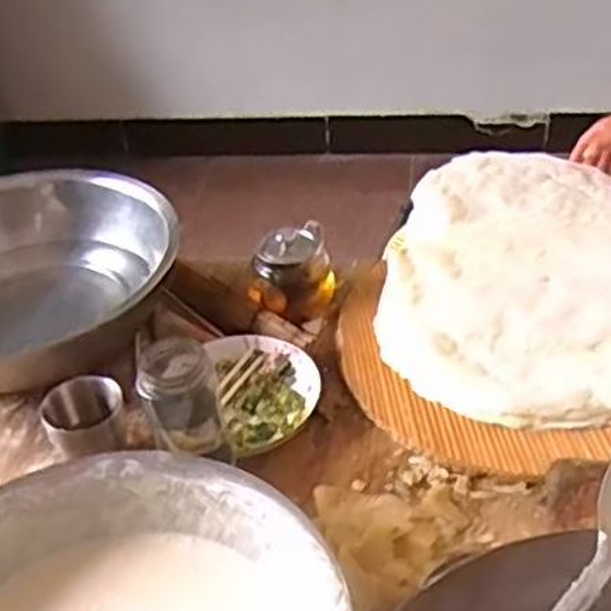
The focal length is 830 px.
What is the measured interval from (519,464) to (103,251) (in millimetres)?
577

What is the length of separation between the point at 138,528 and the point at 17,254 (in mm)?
537

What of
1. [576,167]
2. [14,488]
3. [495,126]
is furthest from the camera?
[495,126]

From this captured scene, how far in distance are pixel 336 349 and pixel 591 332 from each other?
0.278m

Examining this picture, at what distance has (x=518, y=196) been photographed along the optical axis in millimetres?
1303

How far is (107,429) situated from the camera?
0.786m

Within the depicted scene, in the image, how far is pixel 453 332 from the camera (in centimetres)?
88.6

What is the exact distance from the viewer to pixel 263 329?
37.29 inches

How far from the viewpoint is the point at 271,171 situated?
2476 millimetres

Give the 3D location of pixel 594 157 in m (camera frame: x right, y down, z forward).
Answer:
(0.481, -0.246, 1.378)

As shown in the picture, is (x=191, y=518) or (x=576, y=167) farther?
(x=576, y=167)

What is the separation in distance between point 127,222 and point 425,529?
1.858 feet

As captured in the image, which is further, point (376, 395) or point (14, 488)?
point (376, 395)

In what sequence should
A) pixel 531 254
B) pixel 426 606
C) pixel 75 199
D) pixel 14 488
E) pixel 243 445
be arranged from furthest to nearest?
pixel 75 199
pixel 531 254
pixel 243 445
pixel 14 488
pixel 426 606

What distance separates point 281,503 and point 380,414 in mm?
233

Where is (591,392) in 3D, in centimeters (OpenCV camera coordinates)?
(28.4, 8.7, 81.1)

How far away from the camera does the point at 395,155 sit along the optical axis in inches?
91.07

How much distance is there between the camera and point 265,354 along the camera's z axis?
3.054 feet

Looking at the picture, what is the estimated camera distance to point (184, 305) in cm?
103.2

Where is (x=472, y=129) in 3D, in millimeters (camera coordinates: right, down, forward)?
(458, -484, 2290)

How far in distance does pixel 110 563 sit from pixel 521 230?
63.4 cm

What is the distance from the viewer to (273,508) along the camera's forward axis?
2.129 feet

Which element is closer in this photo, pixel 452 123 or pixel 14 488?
pixel 14 488
